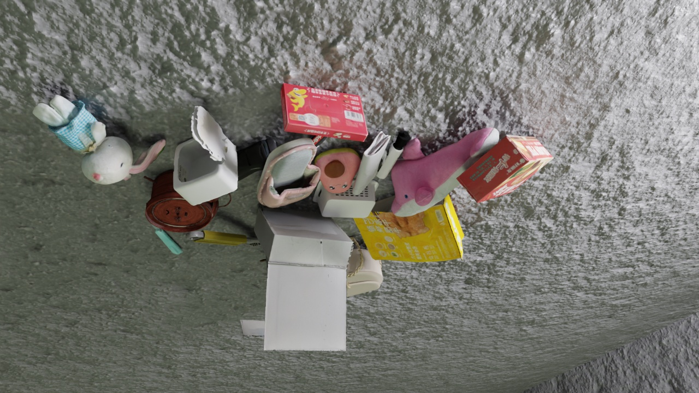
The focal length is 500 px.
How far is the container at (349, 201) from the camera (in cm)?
104.5
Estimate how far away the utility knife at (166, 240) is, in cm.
110.3
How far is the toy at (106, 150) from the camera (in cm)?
77.7
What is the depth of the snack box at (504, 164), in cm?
92.2
